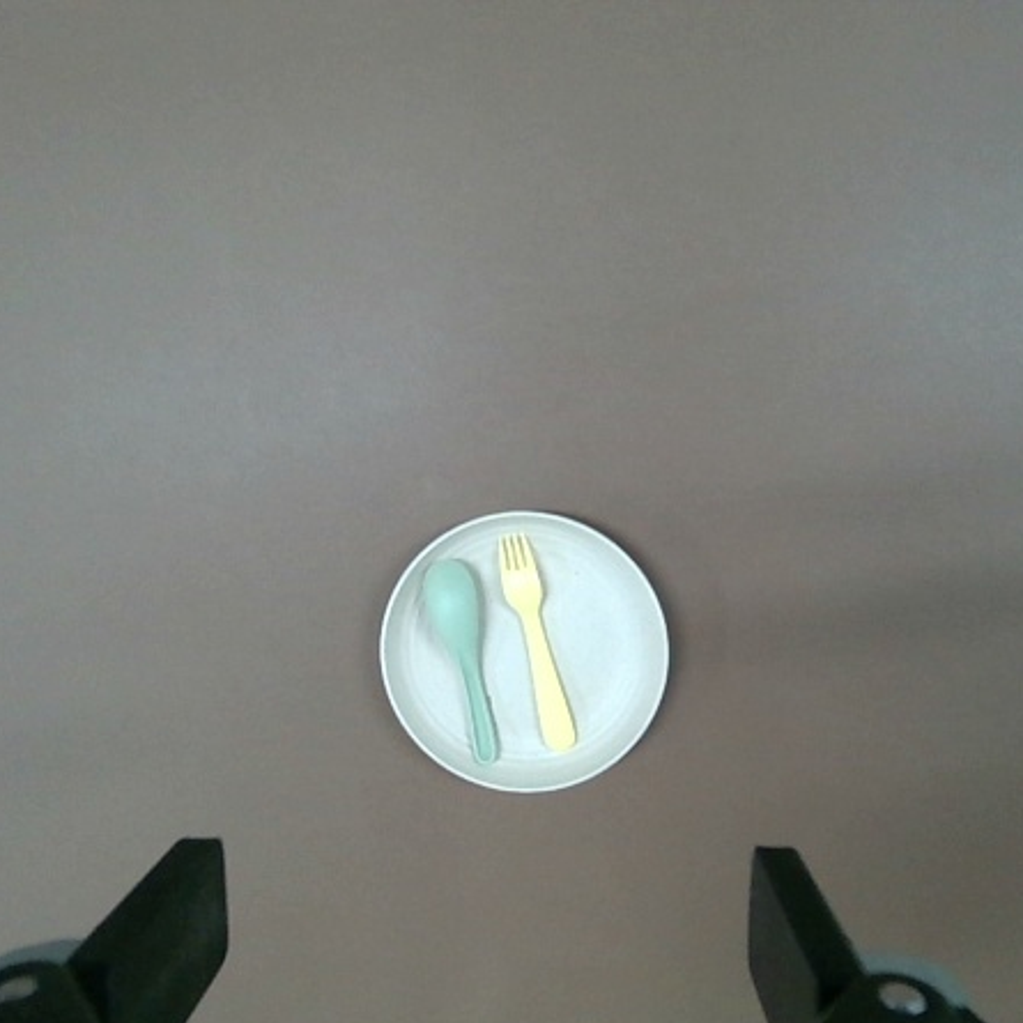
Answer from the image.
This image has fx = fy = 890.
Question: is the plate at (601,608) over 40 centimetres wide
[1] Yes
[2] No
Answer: [2] No

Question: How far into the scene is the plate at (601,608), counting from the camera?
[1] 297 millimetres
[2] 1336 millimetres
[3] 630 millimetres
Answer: [3] 630 millimetres

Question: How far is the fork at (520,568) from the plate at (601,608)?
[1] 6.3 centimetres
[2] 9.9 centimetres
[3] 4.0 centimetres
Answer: [1] 6.3 centimetres

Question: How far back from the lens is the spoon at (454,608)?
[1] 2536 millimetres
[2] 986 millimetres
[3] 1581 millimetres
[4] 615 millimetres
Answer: [4] 615 millimetres

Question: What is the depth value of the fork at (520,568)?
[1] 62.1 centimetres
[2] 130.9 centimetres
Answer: [1] 62.1 centimetres

